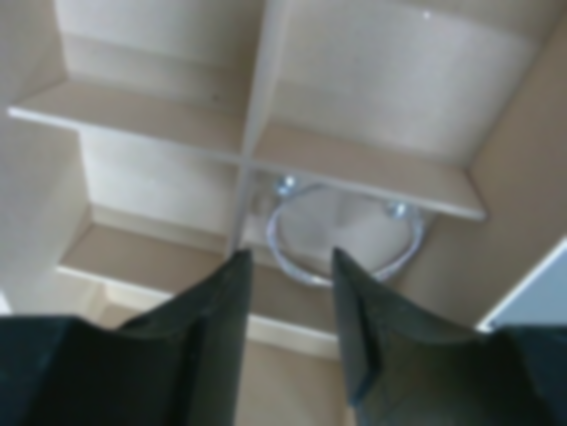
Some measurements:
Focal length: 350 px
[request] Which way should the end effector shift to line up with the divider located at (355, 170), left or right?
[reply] right
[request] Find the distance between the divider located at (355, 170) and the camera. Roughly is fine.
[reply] approx. 115 millimetres
